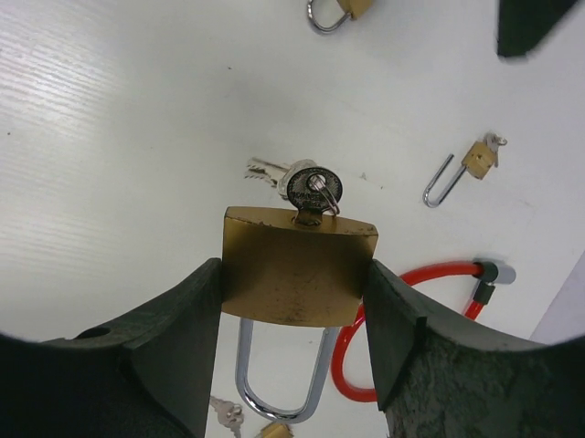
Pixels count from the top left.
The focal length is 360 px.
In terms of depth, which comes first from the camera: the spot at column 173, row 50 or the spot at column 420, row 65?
The spot at column 173, row 50
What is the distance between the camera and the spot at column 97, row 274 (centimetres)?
24.9 cm
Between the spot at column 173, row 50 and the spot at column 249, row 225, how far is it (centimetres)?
15.3 cm
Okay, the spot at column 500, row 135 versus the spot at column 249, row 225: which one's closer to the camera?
The spot at column 249, row 225
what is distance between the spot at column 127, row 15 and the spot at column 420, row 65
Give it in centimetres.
21.8 cm
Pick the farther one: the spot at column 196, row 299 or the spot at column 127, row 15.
The spot at column 127, row 15
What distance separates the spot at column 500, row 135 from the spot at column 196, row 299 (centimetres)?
36.8 cm
